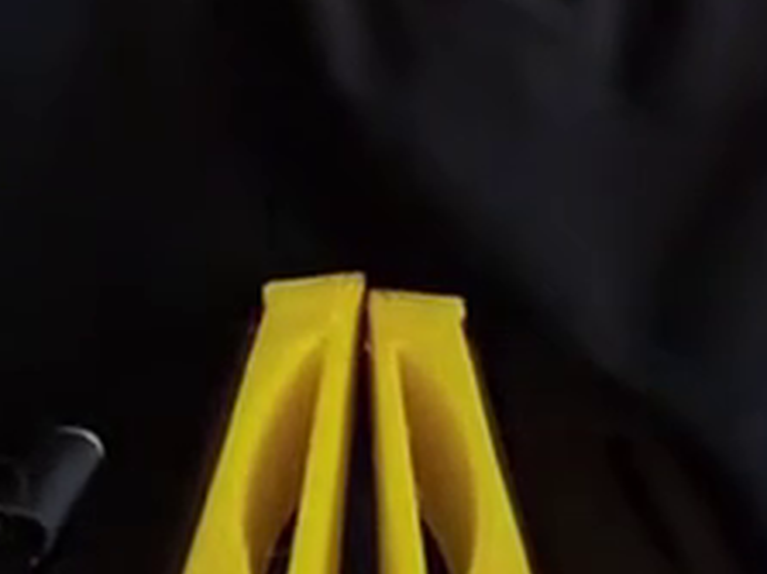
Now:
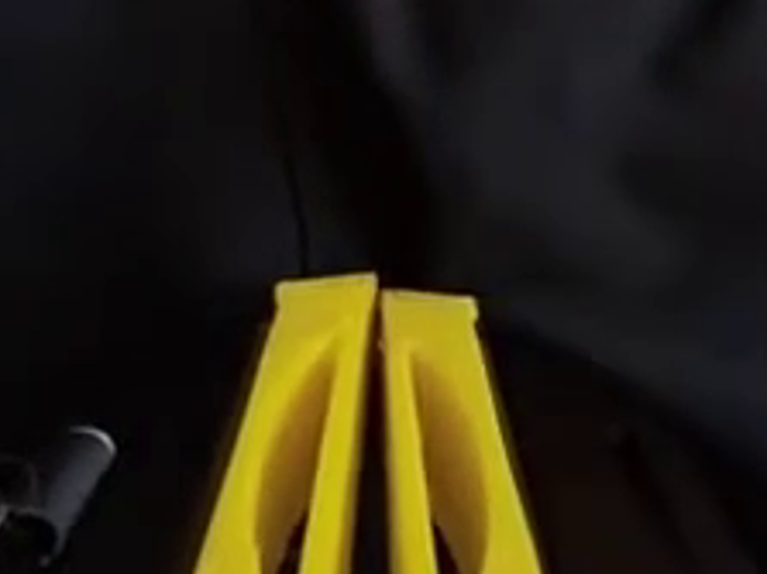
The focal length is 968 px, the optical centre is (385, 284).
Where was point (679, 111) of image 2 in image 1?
[644, 122]
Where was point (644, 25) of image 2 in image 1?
[609, 40]
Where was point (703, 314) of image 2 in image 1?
[671, 322]
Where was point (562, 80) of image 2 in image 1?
[526, 94]
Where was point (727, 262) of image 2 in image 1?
[695, 271]
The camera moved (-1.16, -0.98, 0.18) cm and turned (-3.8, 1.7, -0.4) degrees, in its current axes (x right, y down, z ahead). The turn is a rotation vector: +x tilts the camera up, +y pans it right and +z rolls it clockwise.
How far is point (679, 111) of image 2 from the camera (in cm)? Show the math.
Same point in image 1: (644, 122)
Lens distortion: too large to triangulate
Depth ~ 18.2 cm
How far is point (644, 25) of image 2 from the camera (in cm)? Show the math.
Same point in image 1: (609, 40)
Lens distortion: too large to triangulate
Depth ~ 18.4 cm
